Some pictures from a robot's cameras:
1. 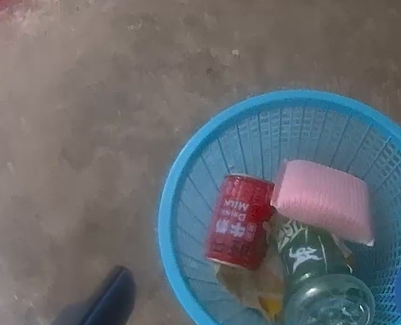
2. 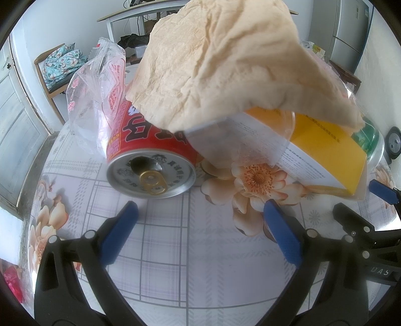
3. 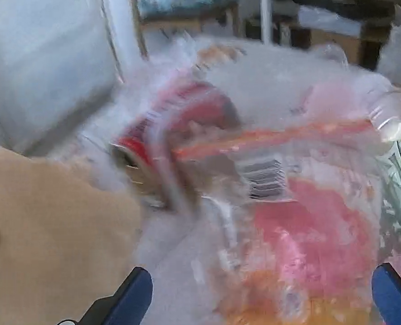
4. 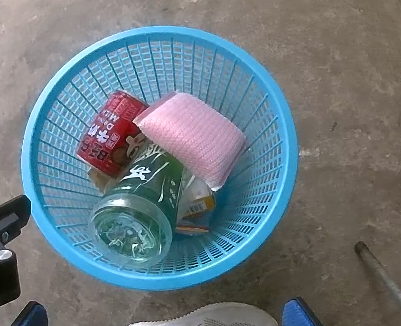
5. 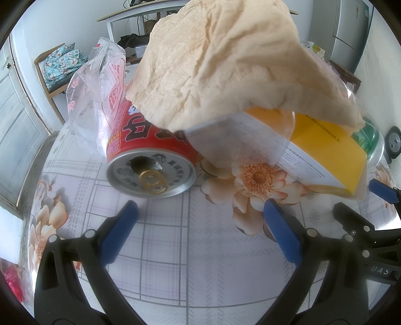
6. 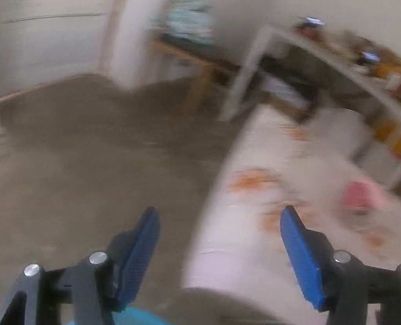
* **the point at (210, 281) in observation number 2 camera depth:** 10.4 cm.
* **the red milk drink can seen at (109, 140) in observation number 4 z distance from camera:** 29.7 cm.
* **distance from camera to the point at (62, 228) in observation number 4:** 23.7 cm.
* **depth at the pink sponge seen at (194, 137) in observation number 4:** 28.9 cm.
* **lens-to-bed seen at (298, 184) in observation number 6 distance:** 43.6 cm.
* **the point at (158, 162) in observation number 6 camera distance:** 106.2 cm.
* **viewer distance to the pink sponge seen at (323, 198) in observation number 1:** 30.4 cm.
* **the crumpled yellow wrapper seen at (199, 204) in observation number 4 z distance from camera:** 34.5 cm.
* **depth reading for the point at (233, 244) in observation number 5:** 9.4 cm.
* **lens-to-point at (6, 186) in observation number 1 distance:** 57.6 cm.
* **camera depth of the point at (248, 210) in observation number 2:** 14.3 cm.
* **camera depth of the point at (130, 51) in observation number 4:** 29.2 cm.
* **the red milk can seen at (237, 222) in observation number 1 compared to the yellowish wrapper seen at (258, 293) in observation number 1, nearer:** The red milk can.
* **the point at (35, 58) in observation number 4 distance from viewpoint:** 51.3 cm.
